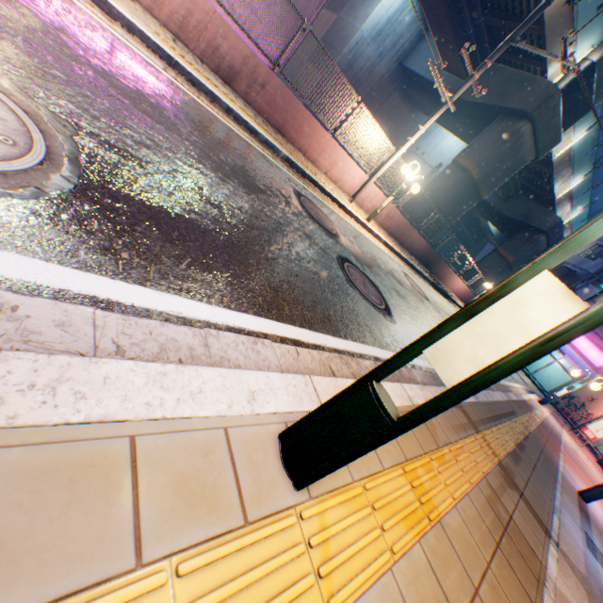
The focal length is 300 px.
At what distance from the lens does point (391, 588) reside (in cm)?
124

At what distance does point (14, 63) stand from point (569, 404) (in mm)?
33196

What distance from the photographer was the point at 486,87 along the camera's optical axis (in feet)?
50.6

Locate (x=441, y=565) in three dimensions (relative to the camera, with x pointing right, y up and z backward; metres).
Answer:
(0.72, -1.37, -1.56)

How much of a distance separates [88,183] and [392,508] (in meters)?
2.56

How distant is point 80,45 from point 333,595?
16.2 ft

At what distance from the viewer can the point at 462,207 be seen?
1762 centimetres

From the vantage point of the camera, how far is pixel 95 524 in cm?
74

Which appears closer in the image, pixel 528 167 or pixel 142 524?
pixel 142 524

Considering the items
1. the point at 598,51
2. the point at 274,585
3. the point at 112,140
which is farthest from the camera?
the point at 598,51

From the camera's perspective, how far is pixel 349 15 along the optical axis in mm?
18203

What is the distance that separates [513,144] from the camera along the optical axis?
15086 mm

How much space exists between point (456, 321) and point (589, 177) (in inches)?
1182

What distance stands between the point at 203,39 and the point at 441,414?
8.62m

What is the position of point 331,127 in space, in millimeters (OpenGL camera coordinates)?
(926, 5423, -9406)

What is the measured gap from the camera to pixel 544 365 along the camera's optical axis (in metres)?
28.6

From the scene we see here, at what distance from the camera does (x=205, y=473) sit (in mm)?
1008

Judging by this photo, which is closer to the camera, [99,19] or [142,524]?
[142,524]

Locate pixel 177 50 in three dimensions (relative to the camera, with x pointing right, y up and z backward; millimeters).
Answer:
(-2451, 4968, -5965)

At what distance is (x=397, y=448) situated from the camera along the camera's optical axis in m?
2.01

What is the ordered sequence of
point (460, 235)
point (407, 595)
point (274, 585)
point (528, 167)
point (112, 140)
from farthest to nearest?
point (460, 235) > point (528, 167) > point (112, 140) > point (407, 595) > point (274, 585)

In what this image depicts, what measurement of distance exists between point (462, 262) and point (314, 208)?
6092 centimetres

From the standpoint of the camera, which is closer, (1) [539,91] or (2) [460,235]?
(1) [539,91]
